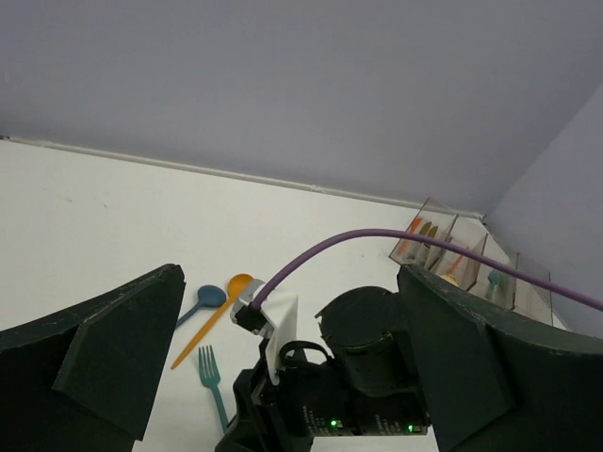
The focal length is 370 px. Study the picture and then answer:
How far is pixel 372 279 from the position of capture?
68.3cm

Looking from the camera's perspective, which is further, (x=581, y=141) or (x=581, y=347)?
(x=581, y=141)

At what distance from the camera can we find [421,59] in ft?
2.348

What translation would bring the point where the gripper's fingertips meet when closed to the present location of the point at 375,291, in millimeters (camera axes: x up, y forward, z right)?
(-26, 111, 56)

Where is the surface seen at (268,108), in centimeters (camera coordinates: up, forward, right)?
(24.3, 72.9, -7.2)

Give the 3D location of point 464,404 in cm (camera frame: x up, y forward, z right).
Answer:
(-4.4, 9.2, 4.0)

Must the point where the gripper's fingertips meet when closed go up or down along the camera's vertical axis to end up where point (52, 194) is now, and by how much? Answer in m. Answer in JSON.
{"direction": "up", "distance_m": 0.074}

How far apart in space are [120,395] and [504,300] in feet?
2.603

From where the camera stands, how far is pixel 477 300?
0.100 metres

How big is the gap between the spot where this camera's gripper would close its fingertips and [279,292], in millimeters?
165

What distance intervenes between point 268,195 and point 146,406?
665 millimetres

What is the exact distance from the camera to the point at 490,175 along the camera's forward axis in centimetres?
97.4

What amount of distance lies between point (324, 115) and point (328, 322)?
23.45 inches

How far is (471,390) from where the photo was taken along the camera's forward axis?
8.8cm

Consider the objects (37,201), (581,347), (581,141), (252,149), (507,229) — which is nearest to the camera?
(581,347)

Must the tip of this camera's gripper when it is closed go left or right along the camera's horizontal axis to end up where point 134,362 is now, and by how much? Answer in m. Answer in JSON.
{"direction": "left", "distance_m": 0.045}

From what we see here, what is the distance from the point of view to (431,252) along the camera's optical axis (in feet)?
2.473

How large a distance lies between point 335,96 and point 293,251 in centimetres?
32.7

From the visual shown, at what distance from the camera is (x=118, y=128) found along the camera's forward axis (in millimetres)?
701

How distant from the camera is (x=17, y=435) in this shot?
0.226ft

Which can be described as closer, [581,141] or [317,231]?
[317,231]

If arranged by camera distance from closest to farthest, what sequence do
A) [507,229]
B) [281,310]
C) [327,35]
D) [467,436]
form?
[467,436] → [281,310] → [327,35] → [507,229]

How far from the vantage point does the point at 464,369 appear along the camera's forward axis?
9.2cm

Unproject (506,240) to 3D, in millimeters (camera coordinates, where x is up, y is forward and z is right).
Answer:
(-25, 1015, 561)

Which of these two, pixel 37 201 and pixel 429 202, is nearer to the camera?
pixel 37 201

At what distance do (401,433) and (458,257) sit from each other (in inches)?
24.75

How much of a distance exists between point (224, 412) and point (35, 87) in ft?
2.027
